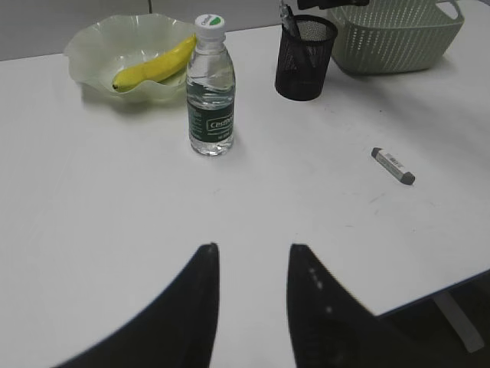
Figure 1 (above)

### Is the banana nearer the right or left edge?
left

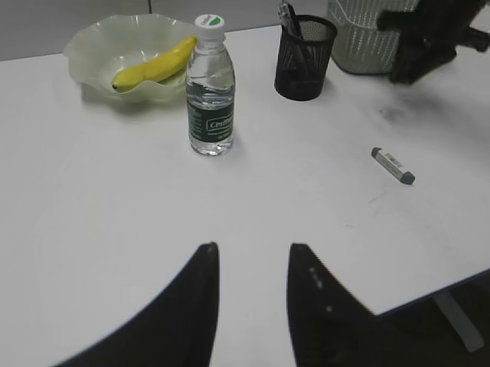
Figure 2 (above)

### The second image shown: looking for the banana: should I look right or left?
left

